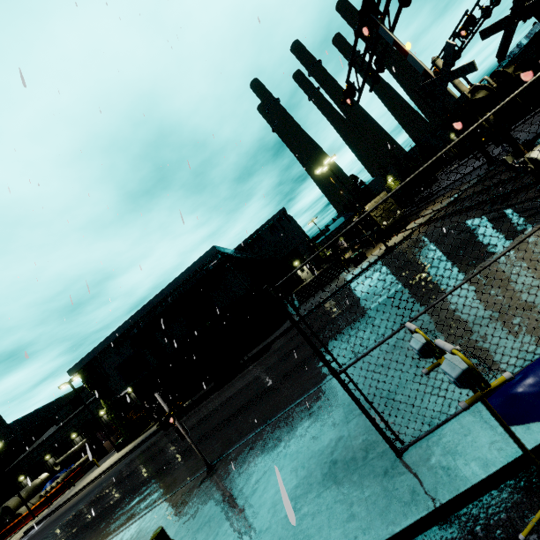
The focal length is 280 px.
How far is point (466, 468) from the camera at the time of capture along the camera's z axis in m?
3.26

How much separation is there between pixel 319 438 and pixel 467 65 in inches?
364

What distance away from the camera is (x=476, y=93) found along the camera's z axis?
6.90 meters

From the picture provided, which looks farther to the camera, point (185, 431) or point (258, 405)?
point (258, 405)

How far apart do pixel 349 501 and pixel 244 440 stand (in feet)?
17.5

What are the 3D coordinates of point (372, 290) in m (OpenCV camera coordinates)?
(5.60, 1.17, 15.53)

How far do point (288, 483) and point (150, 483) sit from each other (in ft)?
36.2

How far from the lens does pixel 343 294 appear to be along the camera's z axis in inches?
828

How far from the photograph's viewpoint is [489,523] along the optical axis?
9.16 feet

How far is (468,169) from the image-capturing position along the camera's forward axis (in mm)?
35225

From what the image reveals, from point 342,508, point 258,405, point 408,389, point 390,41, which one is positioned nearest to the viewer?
point 342,508

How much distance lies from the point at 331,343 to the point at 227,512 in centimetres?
756

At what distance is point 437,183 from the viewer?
58.6 metres

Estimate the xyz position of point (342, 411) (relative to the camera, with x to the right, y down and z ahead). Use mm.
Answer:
(1586, 3119, 6179)

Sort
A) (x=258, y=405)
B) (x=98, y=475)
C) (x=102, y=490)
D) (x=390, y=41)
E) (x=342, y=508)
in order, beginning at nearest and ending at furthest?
1. (x=342, y=508)
2. (x=390, y=41)
3. (x=258, y=405)
4. (x=102, y=490)
5. (x=98, y=475)

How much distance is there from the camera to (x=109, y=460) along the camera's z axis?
101ft

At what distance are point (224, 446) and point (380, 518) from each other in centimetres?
826

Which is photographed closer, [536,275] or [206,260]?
[536,275]

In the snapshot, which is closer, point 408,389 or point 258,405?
point 408,389

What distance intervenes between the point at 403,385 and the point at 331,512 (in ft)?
8.45

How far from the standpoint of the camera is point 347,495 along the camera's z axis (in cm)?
408

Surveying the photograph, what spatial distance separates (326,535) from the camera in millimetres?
3736

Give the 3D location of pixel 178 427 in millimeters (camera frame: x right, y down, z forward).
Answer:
(-2802, 4832, 8522)
